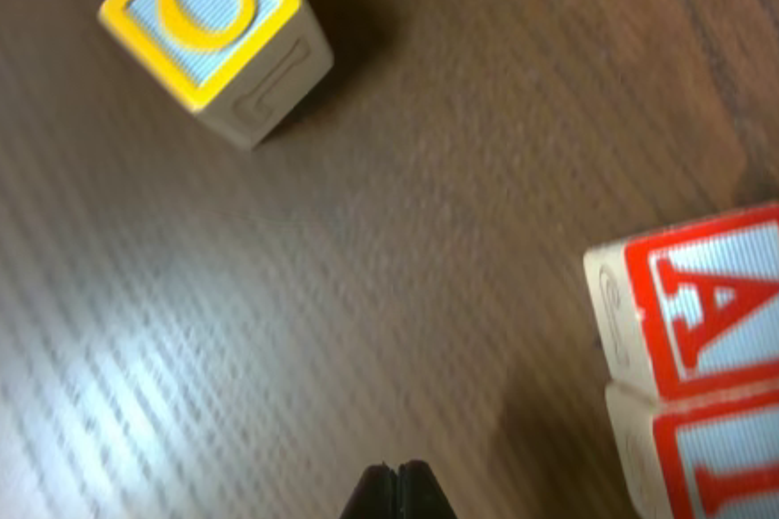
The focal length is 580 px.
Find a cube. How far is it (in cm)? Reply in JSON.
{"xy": [703, 285], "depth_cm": 9.9}
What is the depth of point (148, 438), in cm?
14.1
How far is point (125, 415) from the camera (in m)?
0.142
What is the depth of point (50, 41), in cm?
14.3
